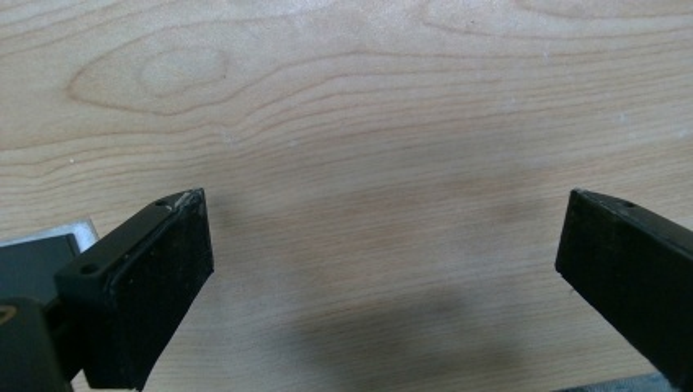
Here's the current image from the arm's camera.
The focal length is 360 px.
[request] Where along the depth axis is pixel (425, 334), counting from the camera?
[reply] 117 millimeters, roughly.
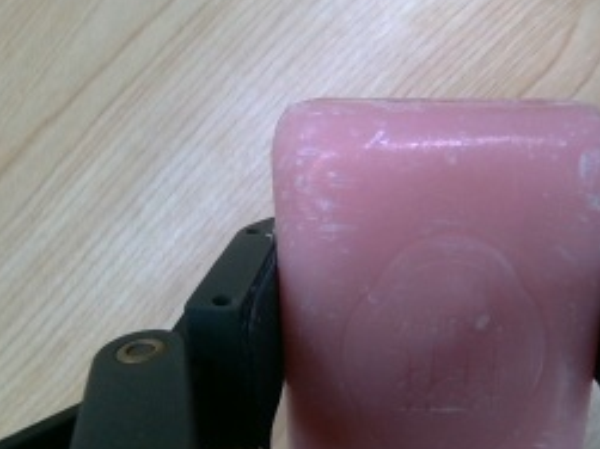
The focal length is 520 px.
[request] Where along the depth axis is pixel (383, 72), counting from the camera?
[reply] 139 millimeters, roughly.
